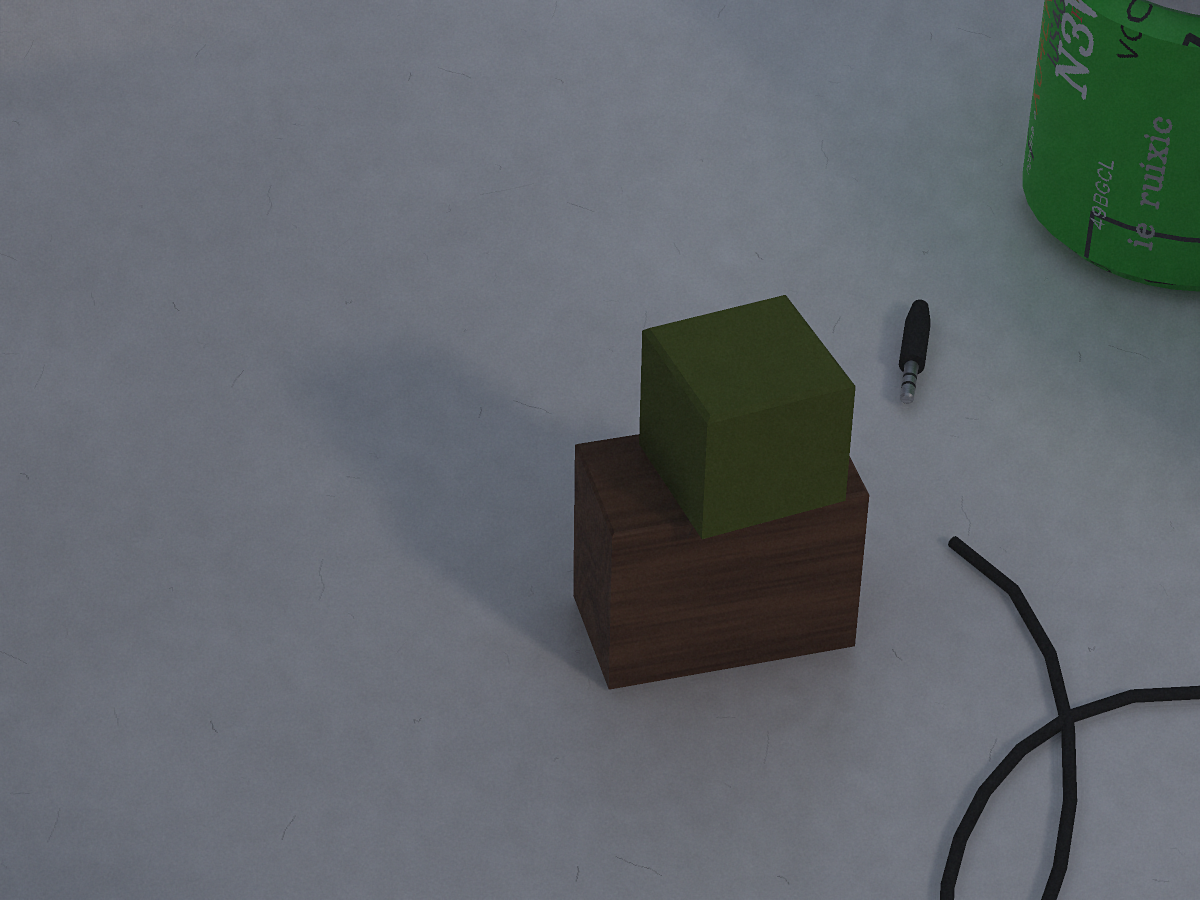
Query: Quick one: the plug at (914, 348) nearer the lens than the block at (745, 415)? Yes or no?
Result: No
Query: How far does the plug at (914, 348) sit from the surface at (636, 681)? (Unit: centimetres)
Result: About 13.4 centimeters
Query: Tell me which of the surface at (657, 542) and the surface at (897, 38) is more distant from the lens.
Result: The surface at (897, 38)
